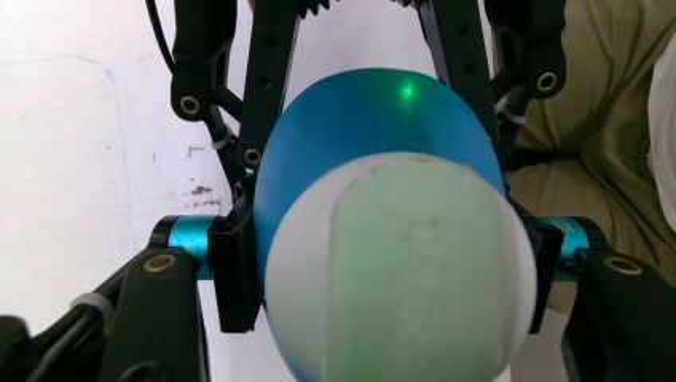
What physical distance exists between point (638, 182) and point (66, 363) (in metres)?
0.49

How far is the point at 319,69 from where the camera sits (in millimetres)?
272

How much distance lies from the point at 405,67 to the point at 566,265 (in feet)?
0.73

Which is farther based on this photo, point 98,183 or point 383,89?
point 98,183

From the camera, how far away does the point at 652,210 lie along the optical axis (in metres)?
0.37

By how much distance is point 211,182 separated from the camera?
11.06 inches

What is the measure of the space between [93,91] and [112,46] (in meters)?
0.04

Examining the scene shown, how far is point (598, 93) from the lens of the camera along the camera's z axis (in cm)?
37.9

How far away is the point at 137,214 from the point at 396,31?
0.26 meters

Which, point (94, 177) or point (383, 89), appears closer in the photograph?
point (383, 89)

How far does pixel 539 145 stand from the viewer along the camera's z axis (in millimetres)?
442

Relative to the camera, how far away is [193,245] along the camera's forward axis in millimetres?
83

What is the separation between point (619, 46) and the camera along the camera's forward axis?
0.36 metres

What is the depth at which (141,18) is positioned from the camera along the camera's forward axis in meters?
0.27

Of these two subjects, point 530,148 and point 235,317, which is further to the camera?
point 530,148

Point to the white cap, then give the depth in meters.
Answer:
[399,263], 0.054 meters

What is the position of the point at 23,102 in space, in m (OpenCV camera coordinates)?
(-0.258, -0.073, 0.282)

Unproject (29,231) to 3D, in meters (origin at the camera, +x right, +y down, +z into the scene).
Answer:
(-0.259, 0.034, 0.289)
